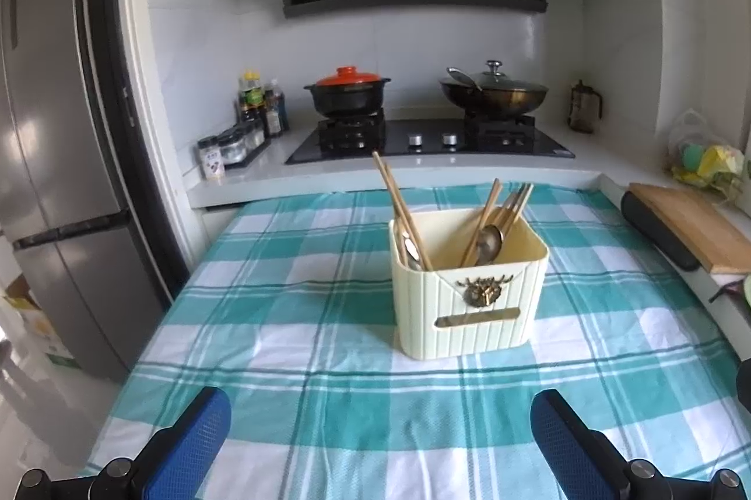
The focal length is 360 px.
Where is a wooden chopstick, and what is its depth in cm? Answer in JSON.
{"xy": [496, 185], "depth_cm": 41.8}
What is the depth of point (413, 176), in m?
0.76
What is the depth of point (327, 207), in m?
0.74
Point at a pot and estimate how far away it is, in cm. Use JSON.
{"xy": [350, 93], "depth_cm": 86.1}
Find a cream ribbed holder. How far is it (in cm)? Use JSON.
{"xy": [454, 311], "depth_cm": 36.1}
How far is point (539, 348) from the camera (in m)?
0.40
